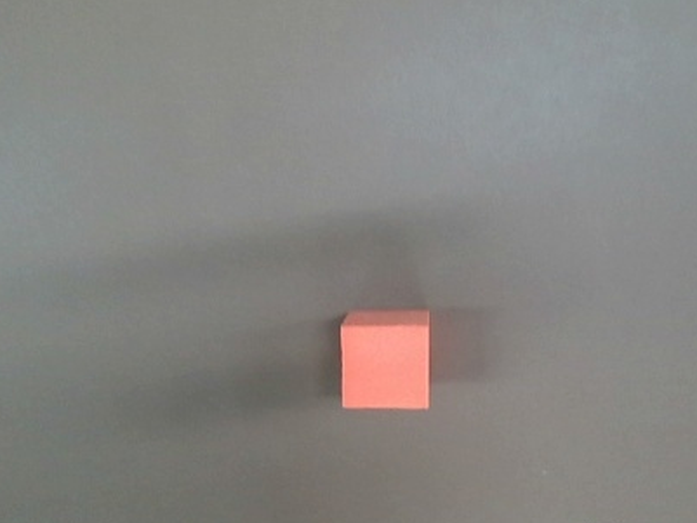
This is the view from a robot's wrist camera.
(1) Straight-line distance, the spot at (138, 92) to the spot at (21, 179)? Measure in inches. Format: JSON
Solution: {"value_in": 4.5}
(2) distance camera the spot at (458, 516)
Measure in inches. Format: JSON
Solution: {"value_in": 21.6}
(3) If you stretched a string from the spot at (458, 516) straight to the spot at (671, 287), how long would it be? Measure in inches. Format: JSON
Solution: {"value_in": 10.2}
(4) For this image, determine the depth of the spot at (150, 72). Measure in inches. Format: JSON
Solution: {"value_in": 20.5}
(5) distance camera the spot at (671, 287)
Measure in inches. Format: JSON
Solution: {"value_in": 19.6}
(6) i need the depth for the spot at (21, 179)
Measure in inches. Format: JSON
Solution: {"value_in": 21.5}
